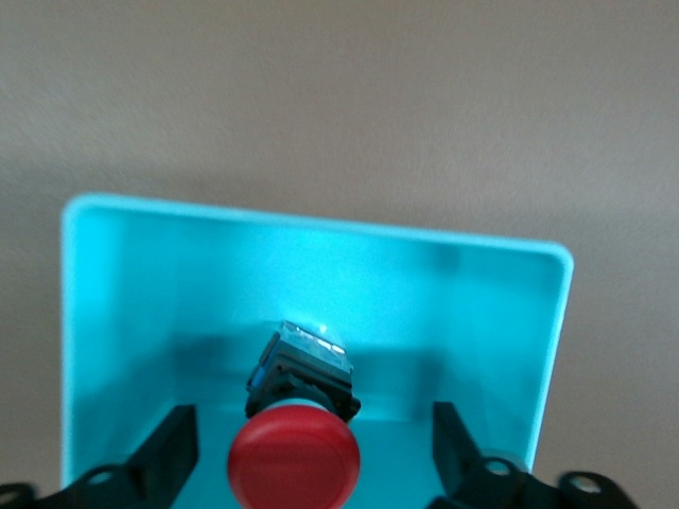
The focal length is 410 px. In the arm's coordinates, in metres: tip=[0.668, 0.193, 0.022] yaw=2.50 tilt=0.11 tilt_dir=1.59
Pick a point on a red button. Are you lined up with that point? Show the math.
Red button: pixel (294, 459)
Going straight down, the gripper lands at: (317, 414)
Offset right in the picture ≈ -0.006 m
Offset up in the picture ≈ 0.014 m, after correcting for the viewing angle (in raw pixels, the point is below the landing spot)
Picture right, in the arm's axes = (cos(yaw), sin(yaw)) = (cos(2.50), sin(2.50)) = (-0.801, 0.598)
Picture up, in the arm's axes = (-sin(yaw), cos(yaw)) = (-0.598, -0.801)
Move = offset right × picture right + offset up × picture up = -0.006 × (-0.801, 0.598) + 0.014 × (-0.598, -0.801) = (-0.004, -0.015) m
Goal = tip + move = (0.668, 0.193) + (-0.004, -0.015) = (0.664, 0.178) m
Distance to move = √((-0.004)² + (-0.015)²) = 0.016 m
Lined up (within 0.02 m)? 0.016 < 0.02, so yes
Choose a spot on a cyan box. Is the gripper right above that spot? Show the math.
Cyan box: pixel (127, 287)
Going straight down, the gripper lands at: (317, 414)
Offset right in the picture ≈ -0.064 m
Offset up in the picture ≈ 0.057 m
Picture right, in the arm's axes = (cos(yaw), sin(yaw)) = (cos(2.50), sin(2.50)) = (-0.801, 0.598)
Picture up, in the arm's axes = (-sin(yaw), cos(yaw)) = (-0.598, -0.801)
Move = offset right × picture right + offset up × picture up = -0.064 × (-0.801, 0.598) + 0.057 × (-0.598, -0.801) = (0.017, -0.084) m
Goal = tip + move = (0.668, 0.193) + (0.017, -0.084) = (0.685, 0.109) m
Distance to move = √(0.017² + (-0.084)²) = 0.086 m
Lined up (within 0.02 m)? 0.086 ≥ 0.02, so no
